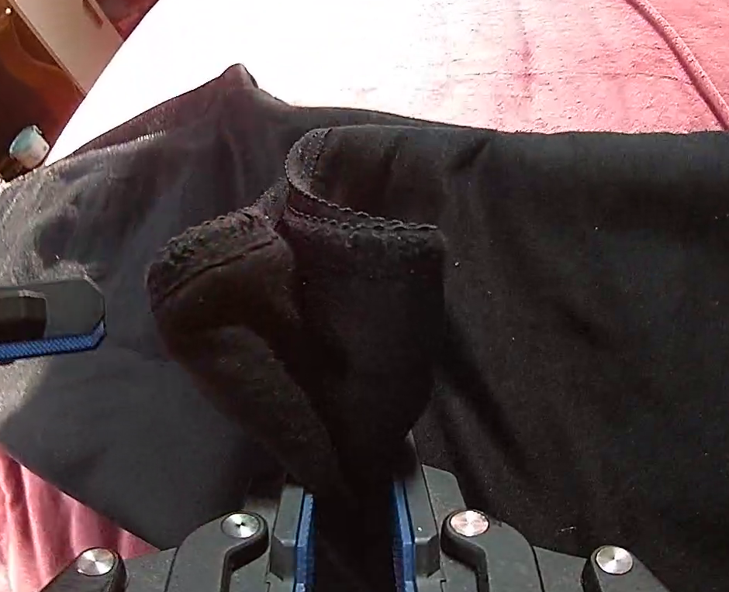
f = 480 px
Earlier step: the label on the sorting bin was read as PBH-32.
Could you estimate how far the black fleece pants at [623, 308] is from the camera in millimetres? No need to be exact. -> ~151 mm
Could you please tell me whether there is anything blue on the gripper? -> Yes, there is.
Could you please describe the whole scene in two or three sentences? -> A gripper with blue-lined jaws is holding part of a black garment with a scalloped, lace-like edge. The garment is spread over a soft pink surface that is brightly lit at the top. Another dark piece with a blue edge reaches in from the left, and a small pale object sits in the upper left.
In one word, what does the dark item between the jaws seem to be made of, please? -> Fabric
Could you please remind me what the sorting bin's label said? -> It said PBH-32.
